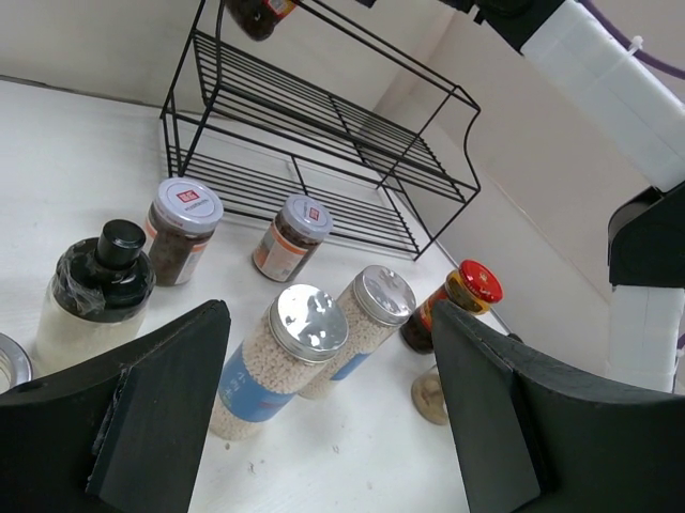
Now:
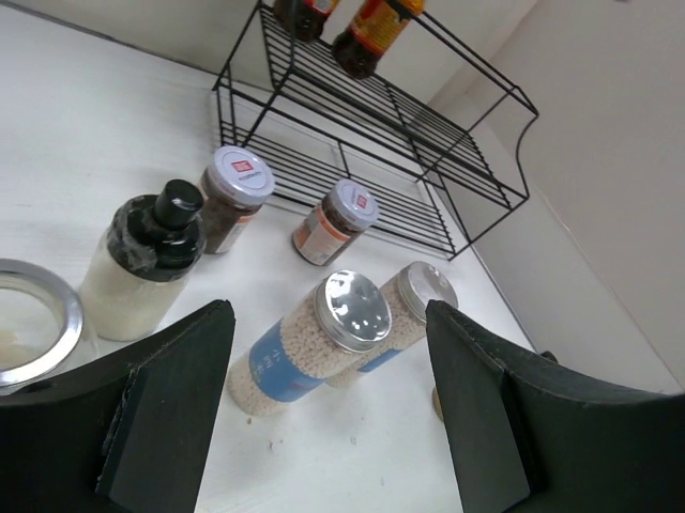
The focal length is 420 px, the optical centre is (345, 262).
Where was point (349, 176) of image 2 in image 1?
[304, 188]
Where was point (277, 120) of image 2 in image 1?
[228, 141]
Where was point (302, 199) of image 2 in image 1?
[261, 214]
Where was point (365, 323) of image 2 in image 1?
[322, 333]
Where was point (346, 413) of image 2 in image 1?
[325, 423]
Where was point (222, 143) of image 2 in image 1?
[170, 173]
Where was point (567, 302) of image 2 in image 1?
[534, 284]
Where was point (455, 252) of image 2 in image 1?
[419, 251]
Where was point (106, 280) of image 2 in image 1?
[59, 329]
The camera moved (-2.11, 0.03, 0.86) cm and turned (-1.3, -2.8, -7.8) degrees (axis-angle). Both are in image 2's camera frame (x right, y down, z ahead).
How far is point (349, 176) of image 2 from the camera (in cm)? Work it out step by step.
In image 1: (304, 188)
Lens distortion: small
Corrected for the turn = (304, 188) rotated by (1.3, 2.8, 7.8) degrees = (336, 175)
Disparity in x = 336 - 349 = -13 px
Pixels from centre = 336 - 345 = -9 px
Depth = (focal length * move right - pixels from centre * move ahead) / disparity = (420 * (-2.11) - (-9) * 0.86) / (-13) = (-886.2 - (-7.74)) / (-13) = -878.46 / (-13) = 67.6 cm
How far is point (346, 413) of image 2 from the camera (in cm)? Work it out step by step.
In image 1: (325, 423)
Lens distortion: small
Corrected for the turn = (325, 423) rotated by (1.3, 2.8, 7.8) degrees = (325, 409)
Disparity in x = 325 - 346 = -21 px
Pixels from centre = 325 - 345 = -20 px
Depth = (focal length * move right - pixels from centre * move ahead) / disparity = (420 * (-2.11) - (-20) * 0.86) / (-21) = (-886.2 - (-17.2)) / (-21) = -869 / (-21) = 41.4 cm
